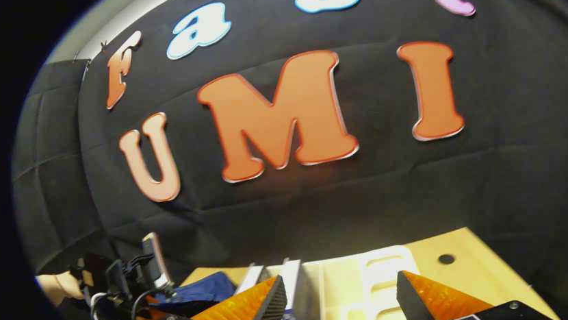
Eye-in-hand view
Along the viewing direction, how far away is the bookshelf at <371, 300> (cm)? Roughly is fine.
About 29 cm.
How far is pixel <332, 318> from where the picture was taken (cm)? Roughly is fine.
About 39 cm from the camera.
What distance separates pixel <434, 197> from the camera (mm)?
Maybe 547 mm.
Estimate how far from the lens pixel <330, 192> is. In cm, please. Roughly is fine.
I'd estimate 58 cm.
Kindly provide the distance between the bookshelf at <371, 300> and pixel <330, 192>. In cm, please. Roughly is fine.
That's roughly 35 cm.
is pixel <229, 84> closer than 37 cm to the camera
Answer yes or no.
No.
